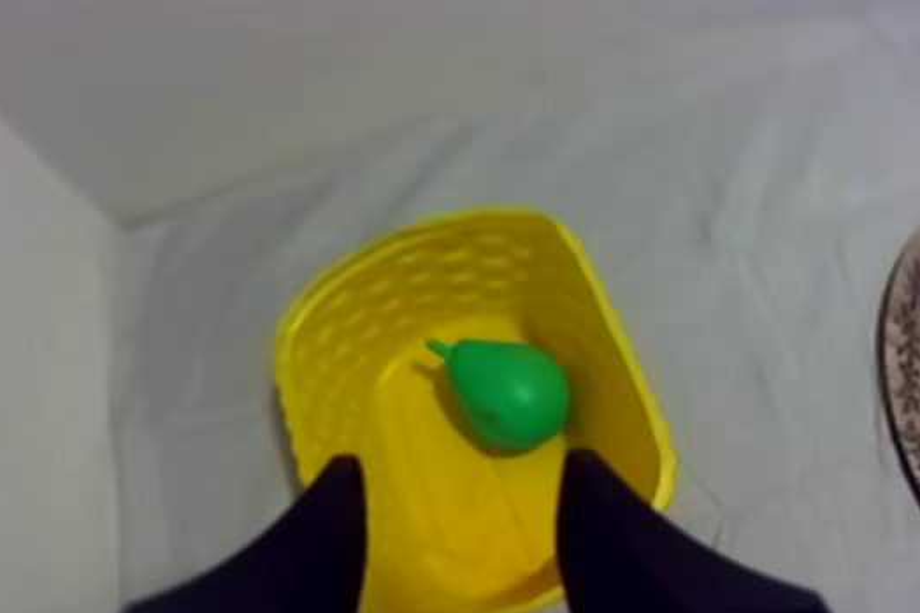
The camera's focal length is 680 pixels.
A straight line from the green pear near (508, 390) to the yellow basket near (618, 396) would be 82 millimetres long.
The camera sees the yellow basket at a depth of 369 millimetres.
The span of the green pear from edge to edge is 76 millimetres.
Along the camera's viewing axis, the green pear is 428 millimetres out.
